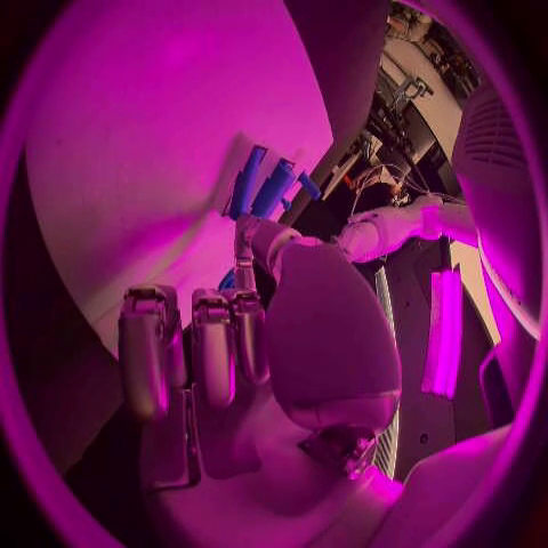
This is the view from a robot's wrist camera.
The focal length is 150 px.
Prompt: Given 60 mm, is the point at 263,152 nearer the camera than that?
Response: Nope.

Prompt: From the point at 263,152, how far is the point at 266,168?
Response: Around 18 mm.

Prompt: In this image, which is closer: the point at 200,184 or the point at 303,161?
Response: The point at 200,184.

Prompt: The point at 259,150 and the point at 266,168: which is further from the camera?
Response: The point at 266,168.

